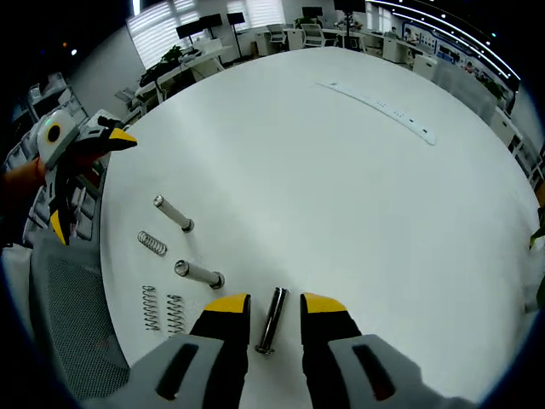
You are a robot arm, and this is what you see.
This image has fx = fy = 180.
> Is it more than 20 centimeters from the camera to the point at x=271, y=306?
no
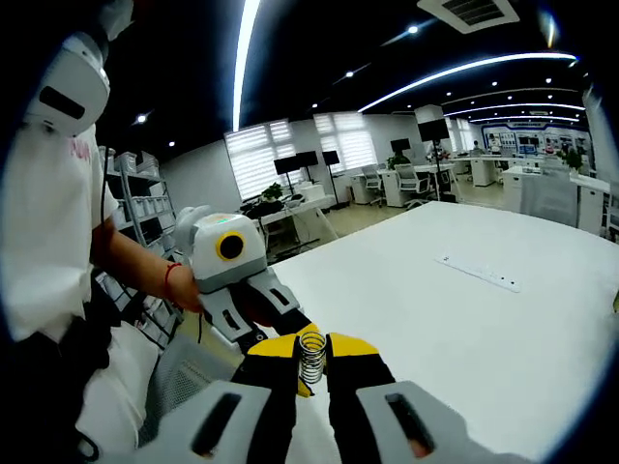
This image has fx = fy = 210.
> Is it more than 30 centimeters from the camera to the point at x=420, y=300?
yes
